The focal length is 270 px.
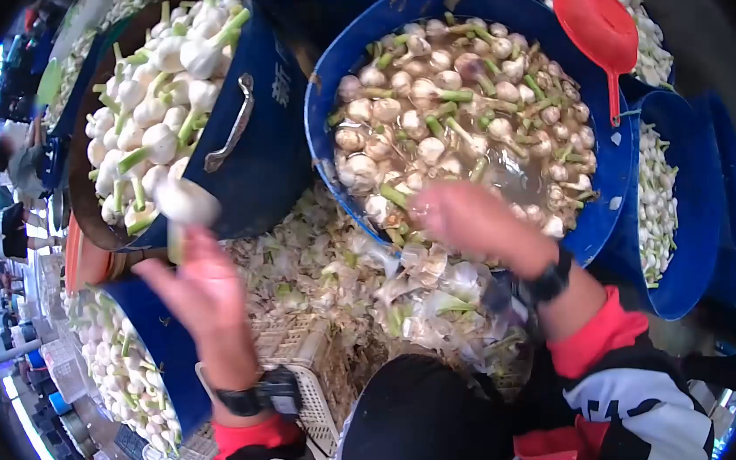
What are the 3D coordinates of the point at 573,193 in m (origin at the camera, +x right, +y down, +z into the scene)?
(0.420, -0.075, 0.432)

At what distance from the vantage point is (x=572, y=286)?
0.200 m

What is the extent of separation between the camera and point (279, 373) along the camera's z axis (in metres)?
0.237

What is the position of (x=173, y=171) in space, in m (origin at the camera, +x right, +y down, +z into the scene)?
(-0.263, -0.079, 0.291)

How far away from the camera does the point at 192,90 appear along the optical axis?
27.9 centimetres

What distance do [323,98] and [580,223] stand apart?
54.6cm

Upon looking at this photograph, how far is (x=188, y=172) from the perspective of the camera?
0.906 feet

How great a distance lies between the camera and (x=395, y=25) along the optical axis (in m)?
0.421

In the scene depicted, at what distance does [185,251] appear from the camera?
23.2 centimetres

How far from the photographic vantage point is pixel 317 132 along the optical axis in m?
0.427

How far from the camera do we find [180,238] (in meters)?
0.227

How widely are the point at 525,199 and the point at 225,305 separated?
51.3 cm

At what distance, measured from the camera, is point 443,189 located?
256mm

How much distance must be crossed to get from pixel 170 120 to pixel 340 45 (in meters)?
0.290

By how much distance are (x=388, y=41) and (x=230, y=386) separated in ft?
1.932

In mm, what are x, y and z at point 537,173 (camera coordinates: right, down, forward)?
(325, -108, 437)
